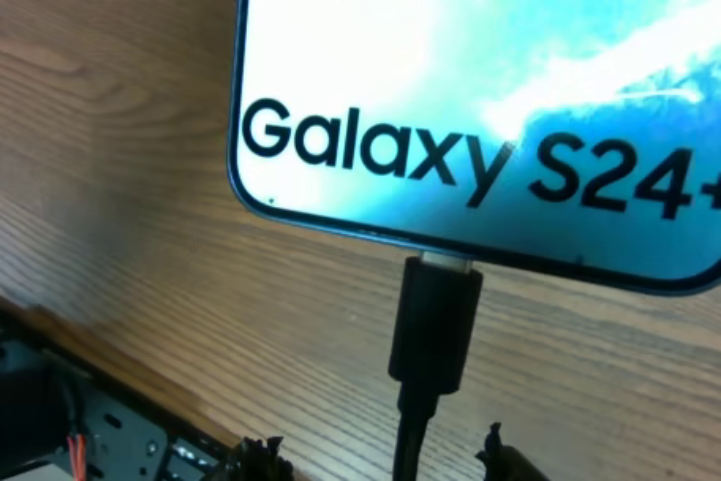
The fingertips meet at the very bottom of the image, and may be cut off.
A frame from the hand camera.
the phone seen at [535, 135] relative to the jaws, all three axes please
Move 0.8 inches to the right, 2.4 inches up and 0.1 inches back.

